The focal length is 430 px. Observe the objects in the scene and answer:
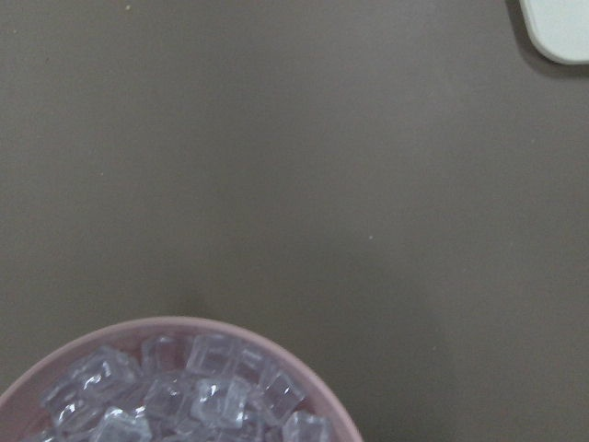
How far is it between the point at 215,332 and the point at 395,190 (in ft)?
0.608

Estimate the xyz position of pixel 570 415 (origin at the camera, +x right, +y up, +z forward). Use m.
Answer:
(0.200, -0.139, 0.308)

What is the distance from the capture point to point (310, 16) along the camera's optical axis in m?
0.367

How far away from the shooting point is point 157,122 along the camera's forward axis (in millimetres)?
336

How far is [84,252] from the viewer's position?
0.310m

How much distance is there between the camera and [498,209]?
1.114 feet

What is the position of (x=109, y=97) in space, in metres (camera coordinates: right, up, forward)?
(-0.147, 0.100, 0.338)

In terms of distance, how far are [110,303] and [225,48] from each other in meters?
0.220

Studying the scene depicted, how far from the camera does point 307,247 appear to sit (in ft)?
1.057

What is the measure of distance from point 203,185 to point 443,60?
0.229m

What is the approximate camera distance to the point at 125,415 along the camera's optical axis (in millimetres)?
230

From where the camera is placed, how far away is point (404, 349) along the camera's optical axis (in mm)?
310

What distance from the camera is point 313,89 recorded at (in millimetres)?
351

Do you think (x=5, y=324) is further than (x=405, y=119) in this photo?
No

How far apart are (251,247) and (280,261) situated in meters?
0.024

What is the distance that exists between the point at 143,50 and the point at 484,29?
29.4 cm

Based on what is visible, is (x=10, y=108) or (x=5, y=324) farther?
(x=10, y=108)

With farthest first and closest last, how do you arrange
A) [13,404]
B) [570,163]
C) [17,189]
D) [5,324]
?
[570,163]
[17,189]
[5,324]
[13,404]

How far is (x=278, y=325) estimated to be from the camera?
1.010 ft

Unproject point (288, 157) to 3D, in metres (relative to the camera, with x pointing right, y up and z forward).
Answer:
(-0.005, 0.052, 0.337)

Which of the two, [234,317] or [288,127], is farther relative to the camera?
[288,127]

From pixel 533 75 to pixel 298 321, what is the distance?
29.1cm

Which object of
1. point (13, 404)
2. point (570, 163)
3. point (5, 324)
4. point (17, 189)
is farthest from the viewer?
point (570, 163)
